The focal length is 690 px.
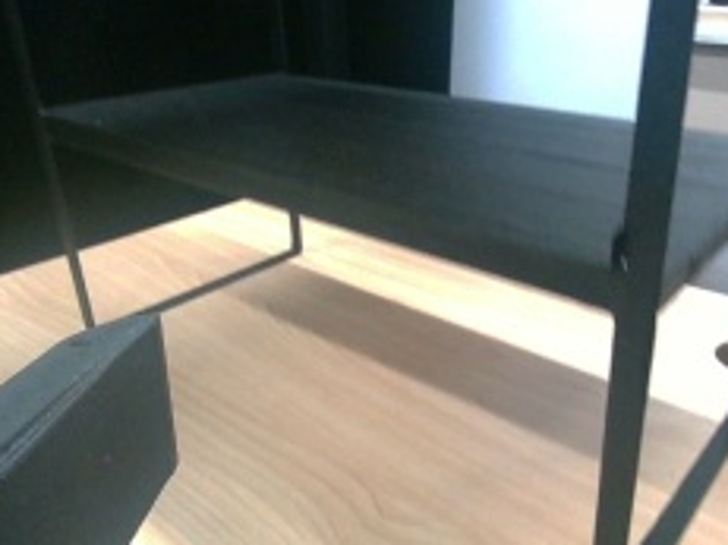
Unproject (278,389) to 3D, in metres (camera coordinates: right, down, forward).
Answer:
(-0.056, 0.079, 0.466)

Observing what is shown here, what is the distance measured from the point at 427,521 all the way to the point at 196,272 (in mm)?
388

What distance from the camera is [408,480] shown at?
0.373 metres

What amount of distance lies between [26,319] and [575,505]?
0.461 metres

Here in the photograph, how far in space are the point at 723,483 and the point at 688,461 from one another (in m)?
0.022

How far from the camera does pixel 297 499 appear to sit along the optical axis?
36.6cm

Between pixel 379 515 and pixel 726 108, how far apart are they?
1.355 m

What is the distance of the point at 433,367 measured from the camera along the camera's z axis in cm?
48.2

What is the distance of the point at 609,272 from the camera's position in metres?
0.224

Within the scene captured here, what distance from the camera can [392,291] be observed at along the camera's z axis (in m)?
0.598

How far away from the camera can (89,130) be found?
0.447 m

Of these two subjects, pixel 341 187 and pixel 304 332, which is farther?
pixel 304 332

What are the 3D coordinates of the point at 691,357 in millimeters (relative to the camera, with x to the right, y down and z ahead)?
(235, 61, 469)

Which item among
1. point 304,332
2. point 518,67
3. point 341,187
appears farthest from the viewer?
point 518,67

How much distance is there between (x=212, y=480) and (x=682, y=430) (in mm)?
276

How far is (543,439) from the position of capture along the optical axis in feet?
1.301

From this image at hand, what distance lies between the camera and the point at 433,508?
35.1cm

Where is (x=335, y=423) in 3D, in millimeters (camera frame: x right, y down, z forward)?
(-17, 94, 427)

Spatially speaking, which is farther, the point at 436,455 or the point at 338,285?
the point at 338,285

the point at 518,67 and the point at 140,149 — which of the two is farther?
the point at 518,67

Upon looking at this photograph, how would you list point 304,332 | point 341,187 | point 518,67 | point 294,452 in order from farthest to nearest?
1. point 518,67
2. point 304,332
3. point 294,452
4. point 341,187

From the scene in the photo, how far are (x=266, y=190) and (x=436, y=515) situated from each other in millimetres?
185

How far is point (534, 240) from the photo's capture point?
0.246 metres
